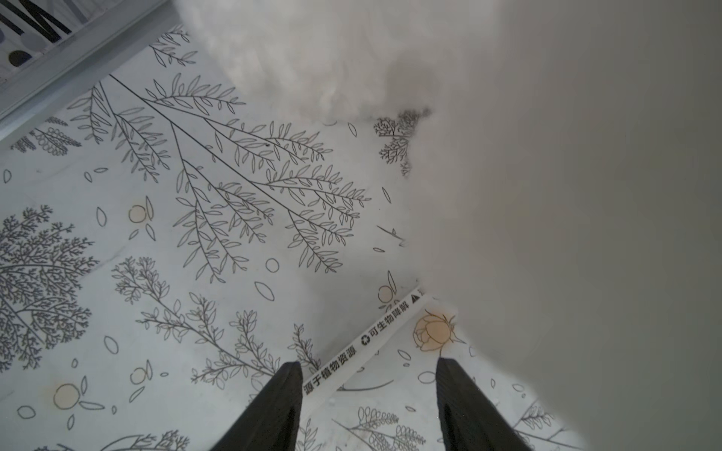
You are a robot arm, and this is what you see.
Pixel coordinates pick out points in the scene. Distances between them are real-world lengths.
What's the as-the-crow-flies distance from the point at column 71, row 306 to the point at column 185, row 254?

Roughly 46 millimeters.

Is distance camera to the point at column 71, row 306 smaller than 180 millimeters?

yes

What's the distance to the point at column 419, row 353 from the camera position?

Roughly 120 millimeters.

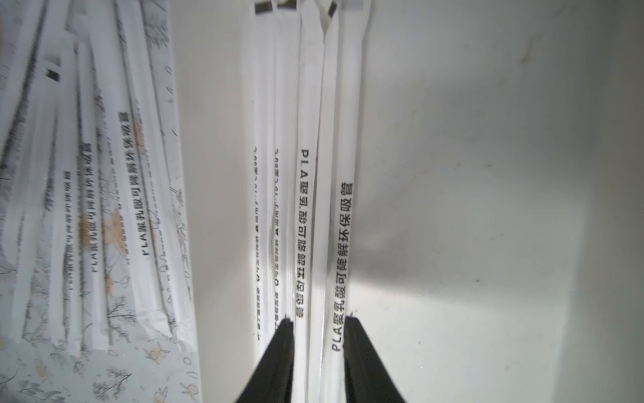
What's the as-the-crow-flies distance from the point at column 476, row 193 to the point at column 488, row 203?

Roughly 7 millimeters.

Is distance camera to the point at column 476, row 193 smaller than 78 millimeters?

no

What's the distance to the point at column 425, row 238 from the camera position?

Roughly 116 millimeters.

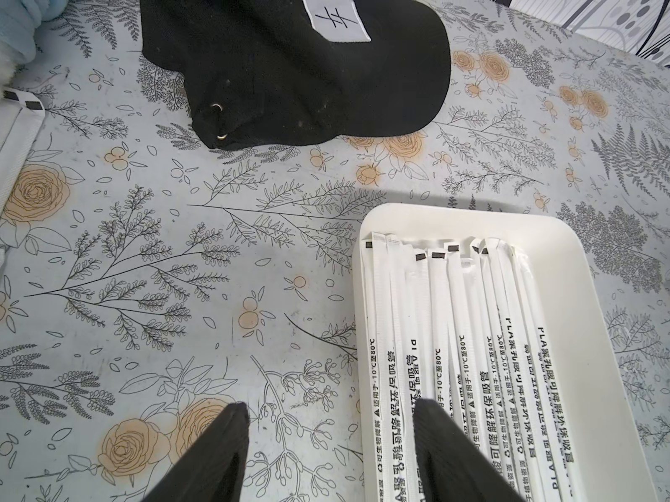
What's the as-the-crow-flies distance from the point at column 224, row 96 to the point at column 29, row 164?

Roughly 130 millimeters.

Is distance camera to the point at column 29, row 164 smaller than 85 millimeters?

no

What's the distance to the point at column 463, row 166 from the camera position?

Roughly 272 millimeters.

